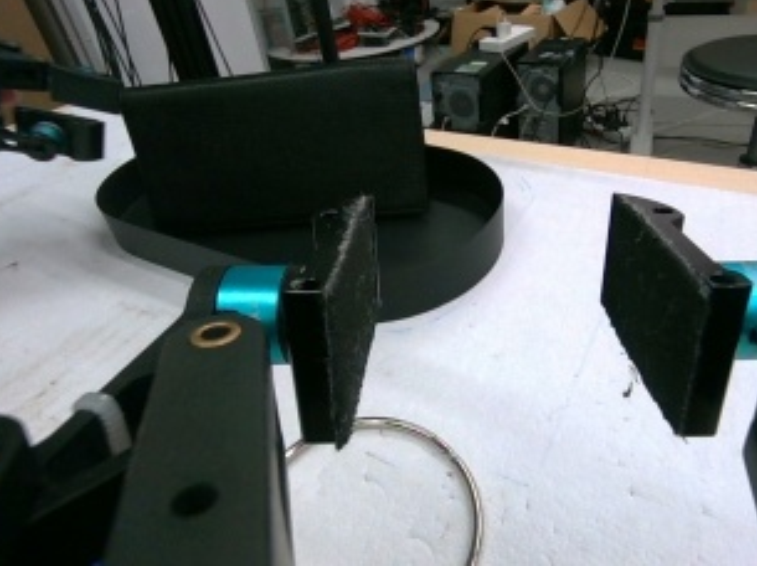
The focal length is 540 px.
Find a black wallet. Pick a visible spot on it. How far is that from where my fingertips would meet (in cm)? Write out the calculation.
Where the fingertips would meet: pixel (491, 298), depth ≈ 11.2 cm
Black wallet: pixel (264, 147), depth ≈ 35.6 cm
Ahead = object depth − fingertip depth = 35.6 − 11.2 = 24.4 cm
Right of the fingertips ≈ -13.1 cm
Down from the fingertips ≈ -8.6 cm
Distance = √(ahead² + right² + down²) = √(24.4² + (-13.1)² + (-8.6)²) = 29.0 cm
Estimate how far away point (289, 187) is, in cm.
36.0
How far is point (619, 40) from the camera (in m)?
2.618
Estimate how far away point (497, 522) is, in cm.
18.9
